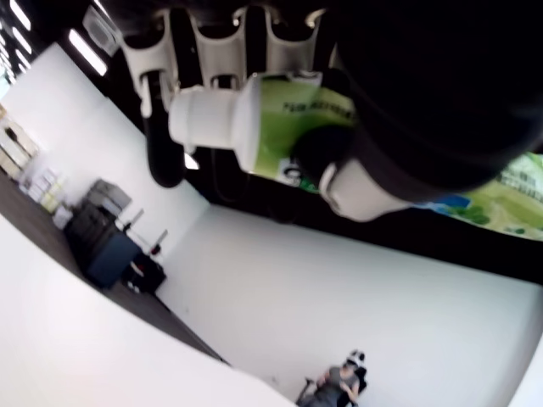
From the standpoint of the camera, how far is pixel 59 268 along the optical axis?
1.747ft

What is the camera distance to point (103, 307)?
0.568 metres

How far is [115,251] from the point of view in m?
4.053

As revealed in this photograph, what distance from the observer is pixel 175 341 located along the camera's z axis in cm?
71.6

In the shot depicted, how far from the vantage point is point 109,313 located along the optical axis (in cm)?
56.4

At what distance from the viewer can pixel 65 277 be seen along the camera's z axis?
0.523 m
